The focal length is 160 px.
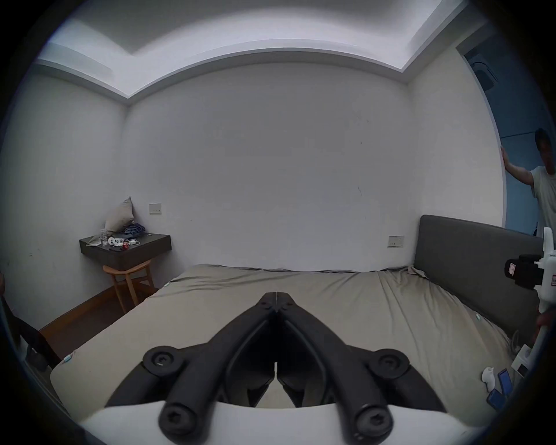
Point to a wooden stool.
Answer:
(129, 279)

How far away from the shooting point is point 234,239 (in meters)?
1.261

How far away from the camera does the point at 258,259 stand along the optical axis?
127.1cm

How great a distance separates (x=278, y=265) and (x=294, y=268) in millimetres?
125

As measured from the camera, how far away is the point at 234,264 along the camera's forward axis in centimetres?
129.0

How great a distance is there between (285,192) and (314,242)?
17.21 inches

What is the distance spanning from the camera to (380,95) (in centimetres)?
100.4

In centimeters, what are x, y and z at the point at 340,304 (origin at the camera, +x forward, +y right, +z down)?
(81.1, 35.2, 45.6)

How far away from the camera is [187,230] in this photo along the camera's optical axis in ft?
4.206

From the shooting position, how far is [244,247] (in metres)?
1.265

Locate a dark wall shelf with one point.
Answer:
(127, 247)

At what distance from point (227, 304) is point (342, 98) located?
1.711 meters

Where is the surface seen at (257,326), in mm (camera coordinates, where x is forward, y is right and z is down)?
(73, -11, 53)

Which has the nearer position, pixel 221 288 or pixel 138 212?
pixel 221 288

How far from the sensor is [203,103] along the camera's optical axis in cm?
111.1

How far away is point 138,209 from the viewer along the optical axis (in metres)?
1.294

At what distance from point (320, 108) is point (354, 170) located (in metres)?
0.574
